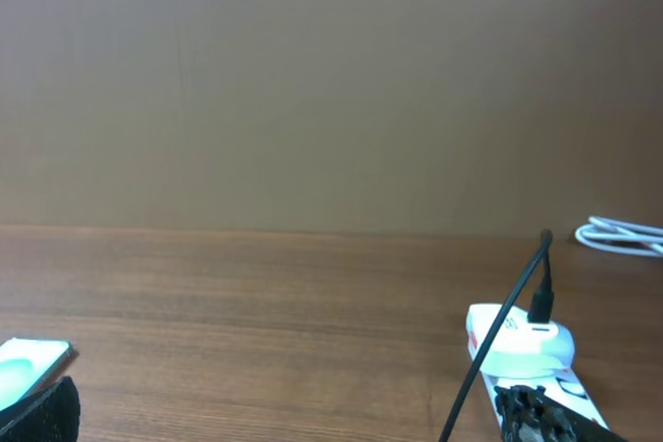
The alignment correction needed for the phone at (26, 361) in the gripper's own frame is 23.7 centimetres left and 18.5 centimetres down.
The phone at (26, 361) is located 38.2 centimetres from the end effector's fingertips.
